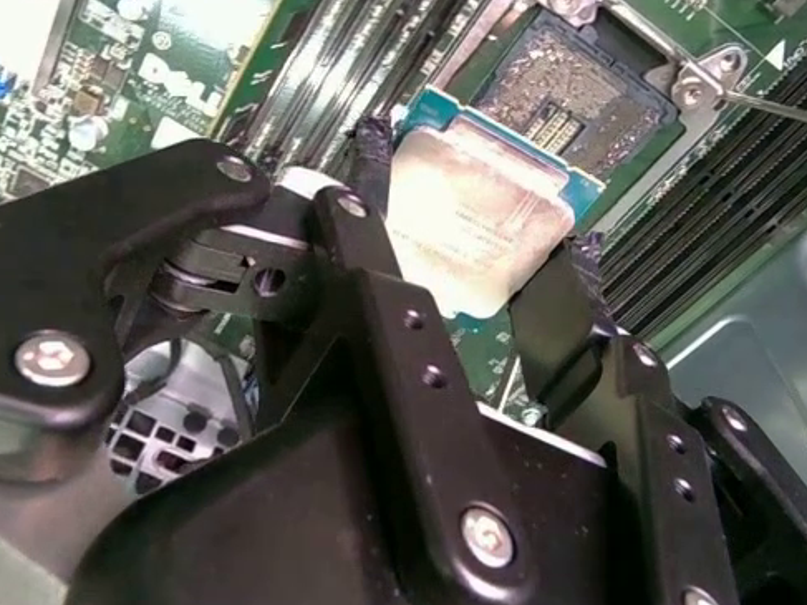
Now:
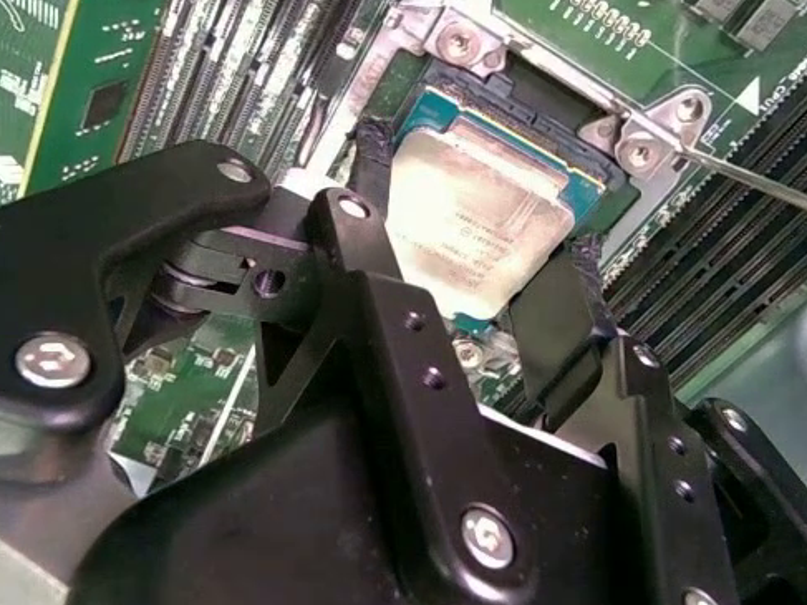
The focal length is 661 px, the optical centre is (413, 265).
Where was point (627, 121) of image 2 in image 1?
[683, 68]
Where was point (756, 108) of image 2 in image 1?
[780, 64]
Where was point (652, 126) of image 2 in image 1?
[701, 73]
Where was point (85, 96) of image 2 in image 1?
[287, 18]
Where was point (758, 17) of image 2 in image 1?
out of view
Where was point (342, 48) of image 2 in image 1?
out of view
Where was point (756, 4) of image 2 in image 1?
out of view
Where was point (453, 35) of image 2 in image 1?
out of view
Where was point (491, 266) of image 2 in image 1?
moved
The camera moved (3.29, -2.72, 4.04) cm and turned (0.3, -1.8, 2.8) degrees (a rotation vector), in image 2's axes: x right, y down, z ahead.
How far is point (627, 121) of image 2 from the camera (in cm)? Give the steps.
Match in image 1: (683, 68)
Lens distortion: small
Corrected for the turn = (683, 68) rotated by (-0.3, 1.8, -2.8) degrees = (697, 56)
Disparity in x = 697 - 627 = 70 px
Pixels from centre = 697 - 413 = 284 px
Depth = (focal length * move right - pixels from centre * move ahead) / disparity = (661 * 3.29 - 284 * 4.04) / 70 = (2174.69 - 1147.36) / 70 = 1027.33 / 70 = 14.7 cm
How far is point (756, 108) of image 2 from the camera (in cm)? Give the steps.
Match in image 1: (780, 64)
Lens distortion: small
Corrected for the turn = (780, 64) rotated by (-0.3, 1.8, -2.8) degrees = (797, 46)
Disparity in y = 46 - 108 = -62 px
Pixels from centre = 46 - 265 = -219 px
Depth = (focal length * move down - pixels from centre * move ahead) / disparity = (661 * (-2.72) - (-219) * 4.04) / (-62) = (-1797.92 - (-884.76)) / (-62) = -913.16 / (-62) = 14.7 cm
